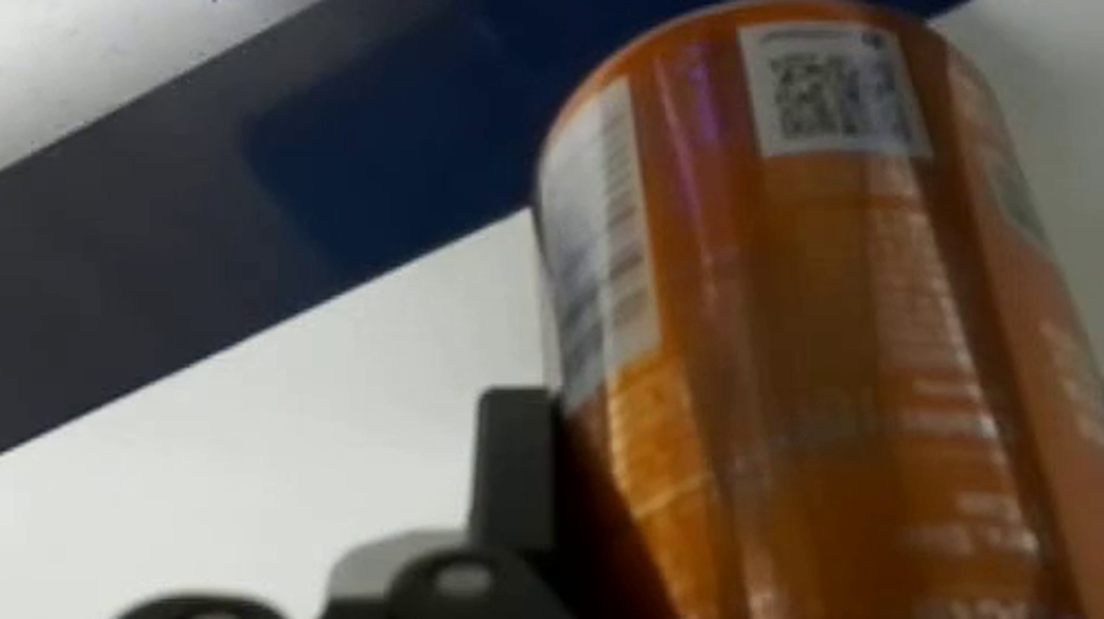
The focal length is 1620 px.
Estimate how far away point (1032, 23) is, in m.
0.19
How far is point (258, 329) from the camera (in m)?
0.21
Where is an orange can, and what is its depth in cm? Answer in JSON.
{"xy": [851, 476], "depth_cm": 13.0}
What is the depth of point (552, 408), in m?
0.15
